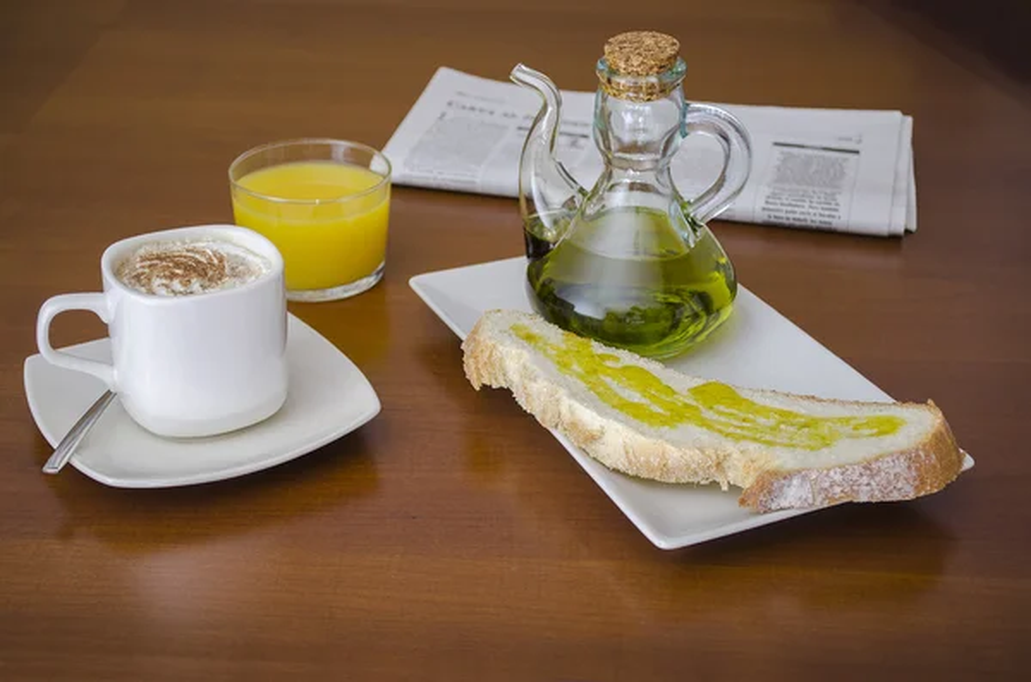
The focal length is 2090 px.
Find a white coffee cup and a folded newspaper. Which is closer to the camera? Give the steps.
White coffee cup: pixel (188, 342), depth ~ 75.5 cm
Folded newspaper: pixel (777, 186), depth ~ 100.4 cm
Compare the depths: 75.5 < 100.4
Closer: white coffee cup
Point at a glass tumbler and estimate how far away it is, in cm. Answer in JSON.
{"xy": [317, 212], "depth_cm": 89.8}
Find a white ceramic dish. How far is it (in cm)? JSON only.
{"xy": [720, 356], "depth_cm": 84.3}
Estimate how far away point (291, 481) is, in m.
0.769
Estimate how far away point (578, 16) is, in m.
1.274
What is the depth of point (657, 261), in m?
0.823
